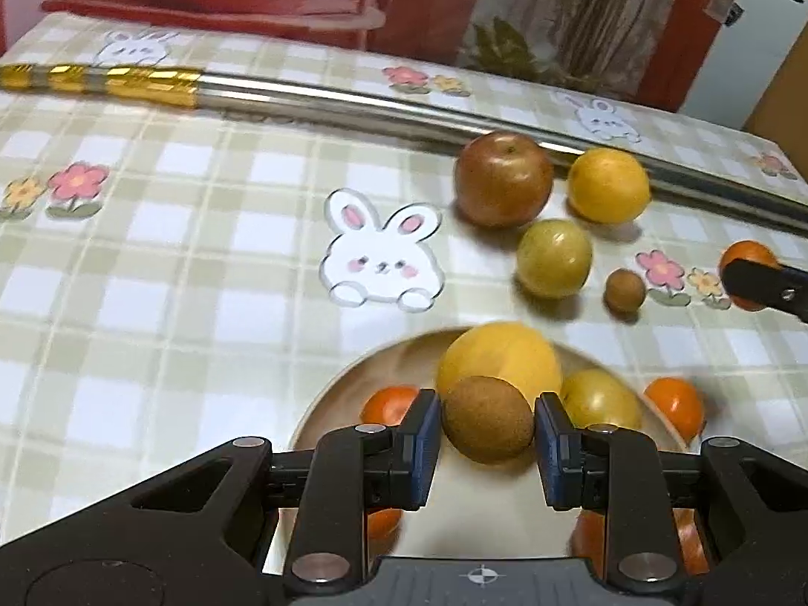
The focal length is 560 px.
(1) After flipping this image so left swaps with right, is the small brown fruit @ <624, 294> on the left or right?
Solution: left
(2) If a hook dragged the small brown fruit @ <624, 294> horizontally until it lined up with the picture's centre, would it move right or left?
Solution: left
